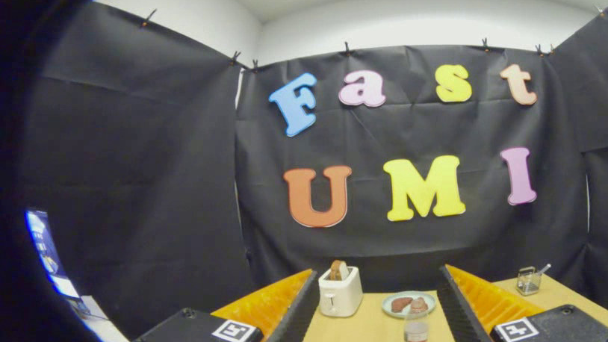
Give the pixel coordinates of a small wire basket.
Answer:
[528, 281]

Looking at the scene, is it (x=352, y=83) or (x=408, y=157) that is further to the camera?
(x=352, y=83)

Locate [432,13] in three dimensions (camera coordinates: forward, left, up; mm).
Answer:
(1238, -791, 1340)

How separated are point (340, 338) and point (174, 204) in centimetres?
81.4

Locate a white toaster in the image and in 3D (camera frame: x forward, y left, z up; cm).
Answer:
[340,293], at (69.5, -9.0, -45.3)

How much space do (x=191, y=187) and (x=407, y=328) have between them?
3.199 ft

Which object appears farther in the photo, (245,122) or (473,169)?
(245,122)

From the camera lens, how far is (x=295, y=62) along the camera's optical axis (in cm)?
129.7

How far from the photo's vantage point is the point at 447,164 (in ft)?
3.053

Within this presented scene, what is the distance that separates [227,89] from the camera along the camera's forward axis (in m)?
1.235

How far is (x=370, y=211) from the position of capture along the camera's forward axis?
1002 mm

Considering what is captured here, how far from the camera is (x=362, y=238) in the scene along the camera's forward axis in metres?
0.988

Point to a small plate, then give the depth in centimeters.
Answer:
(394,311), 63.1 centimeters

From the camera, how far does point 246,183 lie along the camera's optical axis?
1.190 meters

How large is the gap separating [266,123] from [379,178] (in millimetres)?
668

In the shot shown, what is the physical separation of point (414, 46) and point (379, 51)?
0.201 m

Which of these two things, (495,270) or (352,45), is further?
(352,45)

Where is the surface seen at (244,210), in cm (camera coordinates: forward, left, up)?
(119.6, 30.6, -21.6)

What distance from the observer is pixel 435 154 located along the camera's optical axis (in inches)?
37.64

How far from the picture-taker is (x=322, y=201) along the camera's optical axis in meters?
1.084
